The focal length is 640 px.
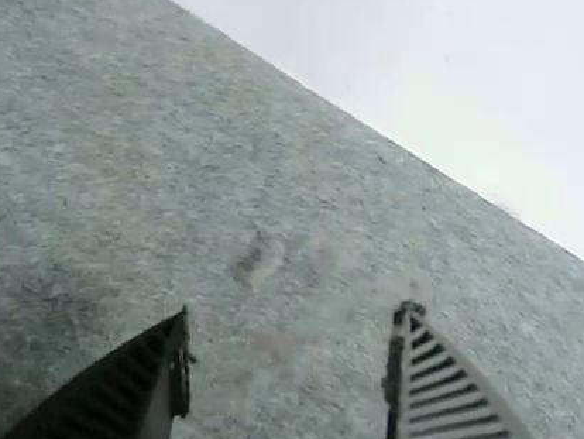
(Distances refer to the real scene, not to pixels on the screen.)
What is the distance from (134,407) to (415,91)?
0.380m

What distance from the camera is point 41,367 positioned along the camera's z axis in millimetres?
213

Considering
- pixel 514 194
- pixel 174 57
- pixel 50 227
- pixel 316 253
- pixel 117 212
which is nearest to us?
pixel 50 227

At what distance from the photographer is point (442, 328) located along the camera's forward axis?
33.2cm

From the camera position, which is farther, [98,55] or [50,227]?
[98,55]

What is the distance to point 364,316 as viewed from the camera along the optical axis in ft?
1.018

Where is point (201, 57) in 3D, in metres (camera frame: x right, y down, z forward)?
(-0.062, -0.110, 0.431)

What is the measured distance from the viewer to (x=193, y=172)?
1.096ft

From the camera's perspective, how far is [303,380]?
26.3cm

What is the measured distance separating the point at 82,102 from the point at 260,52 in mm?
172

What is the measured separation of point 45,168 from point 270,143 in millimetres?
146

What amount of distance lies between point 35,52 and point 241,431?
24.3 centimetres

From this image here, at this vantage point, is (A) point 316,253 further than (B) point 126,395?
Yes

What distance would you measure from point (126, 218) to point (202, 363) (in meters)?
0.081

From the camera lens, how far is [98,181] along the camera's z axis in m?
0.295

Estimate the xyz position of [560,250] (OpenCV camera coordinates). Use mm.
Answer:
(182, 21, 457)

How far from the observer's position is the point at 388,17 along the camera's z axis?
0.430m

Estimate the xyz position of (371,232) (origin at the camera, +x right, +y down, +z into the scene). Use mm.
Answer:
(45, 7, 368)

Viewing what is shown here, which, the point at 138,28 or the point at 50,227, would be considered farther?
the point at 138,28

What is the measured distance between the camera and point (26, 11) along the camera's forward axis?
37.5cm

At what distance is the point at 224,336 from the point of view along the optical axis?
0.260 m

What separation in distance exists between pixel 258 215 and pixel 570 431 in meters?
0.183

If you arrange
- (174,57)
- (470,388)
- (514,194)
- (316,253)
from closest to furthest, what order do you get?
(470,388) → (316,253) → (174,57) → (514,194)
